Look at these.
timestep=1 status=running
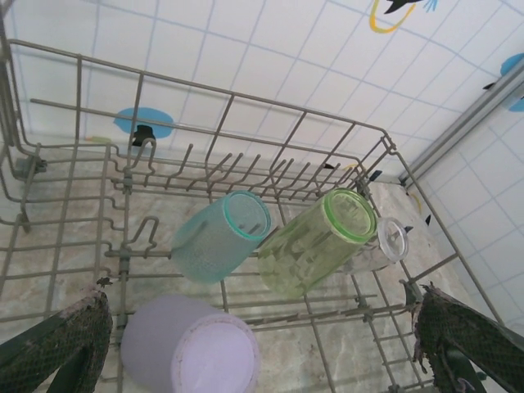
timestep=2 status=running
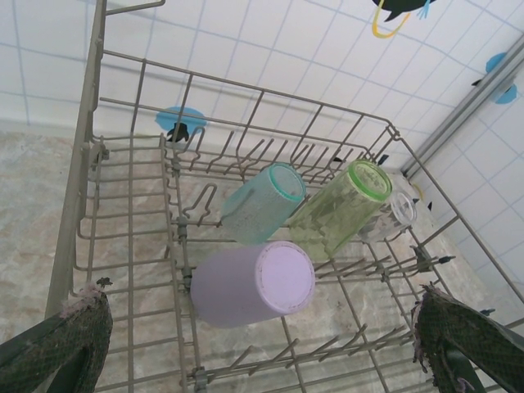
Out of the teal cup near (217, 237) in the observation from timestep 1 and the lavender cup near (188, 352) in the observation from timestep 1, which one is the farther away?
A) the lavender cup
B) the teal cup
B
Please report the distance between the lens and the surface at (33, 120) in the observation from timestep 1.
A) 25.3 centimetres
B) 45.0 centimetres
B
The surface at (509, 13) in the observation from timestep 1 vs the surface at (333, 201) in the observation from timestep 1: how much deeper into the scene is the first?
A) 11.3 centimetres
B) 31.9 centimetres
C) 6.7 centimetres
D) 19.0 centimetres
D
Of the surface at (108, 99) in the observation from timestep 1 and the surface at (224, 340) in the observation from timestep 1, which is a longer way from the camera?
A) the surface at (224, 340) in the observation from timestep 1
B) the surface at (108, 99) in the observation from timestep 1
B
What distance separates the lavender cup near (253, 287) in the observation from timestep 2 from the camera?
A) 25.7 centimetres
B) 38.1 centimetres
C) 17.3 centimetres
A
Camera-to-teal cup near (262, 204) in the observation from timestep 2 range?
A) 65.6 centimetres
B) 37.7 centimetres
B
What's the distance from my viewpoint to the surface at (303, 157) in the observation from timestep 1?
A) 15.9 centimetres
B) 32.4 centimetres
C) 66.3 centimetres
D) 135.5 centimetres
C
